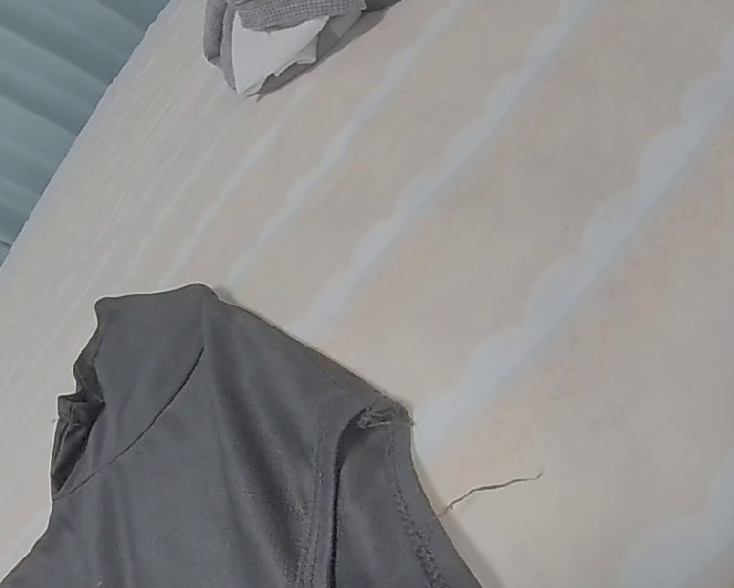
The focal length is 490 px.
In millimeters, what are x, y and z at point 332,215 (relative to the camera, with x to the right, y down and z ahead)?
(-16, -38, 252)

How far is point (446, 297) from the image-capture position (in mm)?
189

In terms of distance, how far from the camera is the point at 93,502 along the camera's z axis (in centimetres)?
24.4

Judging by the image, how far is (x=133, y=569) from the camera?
0.199 metres

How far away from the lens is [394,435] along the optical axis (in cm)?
16.4

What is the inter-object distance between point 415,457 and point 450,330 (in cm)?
4.5

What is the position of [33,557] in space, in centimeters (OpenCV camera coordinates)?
(-22.6, 18.3, 25.9)

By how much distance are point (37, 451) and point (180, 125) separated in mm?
362

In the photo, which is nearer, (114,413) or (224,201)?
(114,413)

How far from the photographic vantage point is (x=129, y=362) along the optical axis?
0.976ft

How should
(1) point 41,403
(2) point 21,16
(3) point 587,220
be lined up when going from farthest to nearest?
(2) point 21,16 > (1) point 41,403 > (3) point 587,220

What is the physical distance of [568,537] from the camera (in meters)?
0.124

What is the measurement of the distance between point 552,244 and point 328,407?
0.307 feet

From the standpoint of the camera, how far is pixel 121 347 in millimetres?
315

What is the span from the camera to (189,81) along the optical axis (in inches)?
21.87

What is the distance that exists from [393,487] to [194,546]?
9.9 cm

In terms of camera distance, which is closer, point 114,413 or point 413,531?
point 413,531

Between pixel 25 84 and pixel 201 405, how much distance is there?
1.488 meters

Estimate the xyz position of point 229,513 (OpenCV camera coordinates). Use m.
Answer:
(-0.052, 0.088, 0.183)

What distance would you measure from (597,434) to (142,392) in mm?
239

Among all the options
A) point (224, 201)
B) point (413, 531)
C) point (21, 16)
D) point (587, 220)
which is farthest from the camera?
point (21, 16)

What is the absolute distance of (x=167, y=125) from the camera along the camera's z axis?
20.96 inches

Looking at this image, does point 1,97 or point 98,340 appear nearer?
point 98,340
